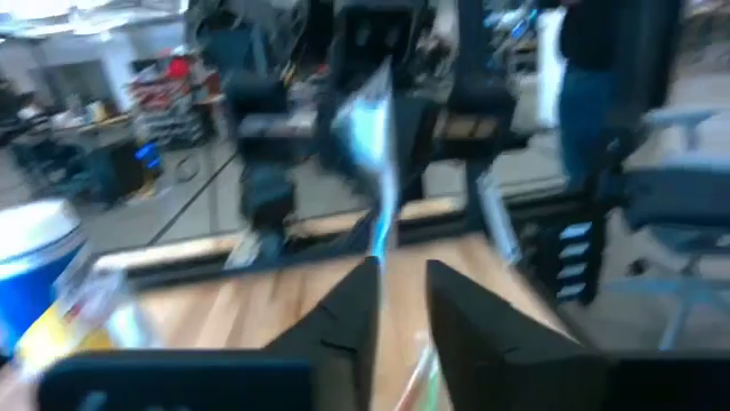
The depth of the point at (656,179) exceeds that of the point at (13,295) by 72.6 centimeters.
Of the point at (359,103) and the point at (443,234), the one with the larger depth is the point at (443,234).
The distance from the camera to the point at (43,236) is 39.9 centimeters.
The Euclidean distance from the point at (43,236) to the point at (53,75) measures 499.2 centimeters.
Looking through the camera, the point at (53,75) is about 401.1 centimeters away.
Judging by eye, the point at (424,25) is 21.8 centimeters from the camera.
